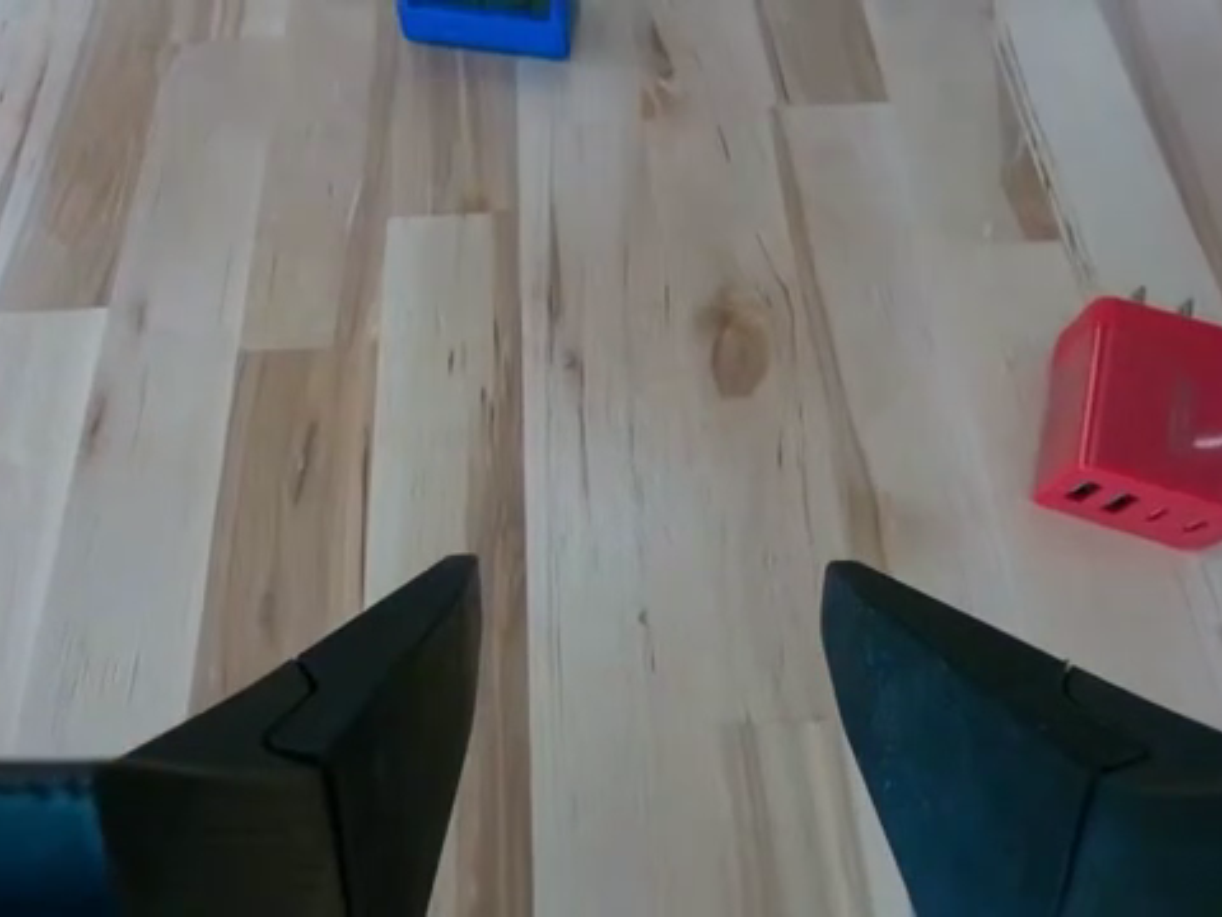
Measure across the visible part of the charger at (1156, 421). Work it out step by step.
Physical span ~ 6.2 cm
Endpoints: (1143, 537), (1169, 312)
Span in the image = sqrt((1169 - 1143)**2 + (537 - 312)**2) = 226 px
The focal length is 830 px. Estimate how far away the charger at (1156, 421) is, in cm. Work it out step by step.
Depth = focal length * physical span / span in the image = 830 * 6.2 / 226 = 22.8 cm
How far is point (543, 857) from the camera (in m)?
0.20
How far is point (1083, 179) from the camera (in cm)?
27.8
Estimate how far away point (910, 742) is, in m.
0.08
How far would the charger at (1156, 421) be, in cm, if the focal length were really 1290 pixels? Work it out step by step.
Depth = focal length * physical span / span in the image = 1290 * 6.2 / 226 = 35.4 cm
